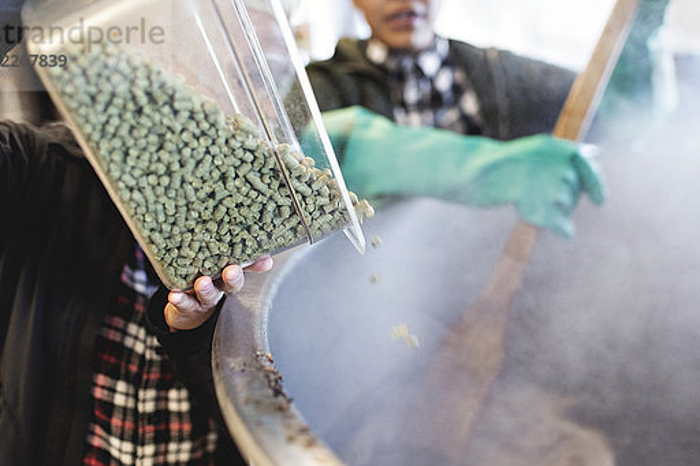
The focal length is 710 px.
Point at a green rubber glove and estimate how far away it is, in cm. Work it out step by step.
Position in the image: (462, 167)
Opposite edges: (331, 142), (602, 192)
Size in the image = sqrt((602 - 331)^2 + (192 - 142)^2) = 276 px
True size ≈ 34.0 cm
Depth = focal length * true size / size in the image = 710 * 34.0 / 276 = 87.5 cm
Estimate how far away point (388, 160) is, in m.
0.872
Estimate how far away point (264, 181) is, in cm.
49.6
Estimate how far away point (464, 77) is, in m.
1.310
